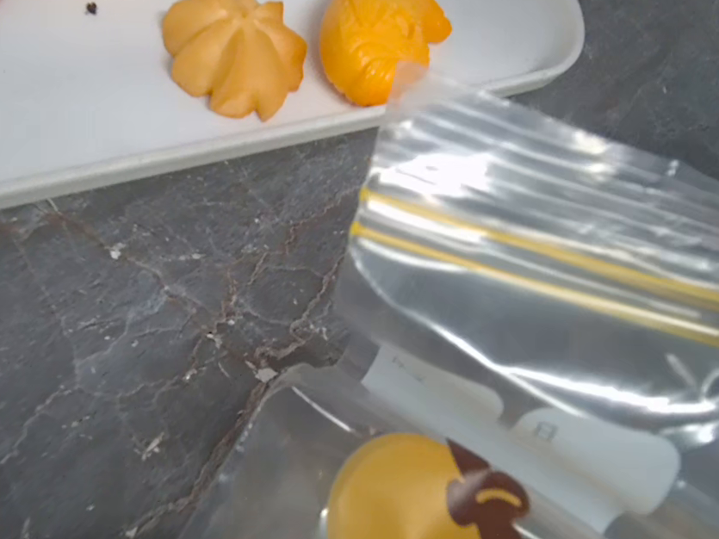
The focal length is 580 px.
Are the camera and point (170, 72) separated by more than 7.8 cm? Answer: yes
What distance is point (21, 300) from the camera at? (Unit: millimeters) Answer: 124 mm
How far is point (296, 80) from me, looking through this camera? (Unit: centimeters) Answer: 17.7 cm
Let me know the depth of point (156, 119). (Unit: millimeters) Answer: 157 mm
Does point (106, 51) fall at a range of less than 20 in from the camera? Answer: yes
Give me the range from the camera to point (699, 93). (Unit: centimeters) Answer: 28.1 cm
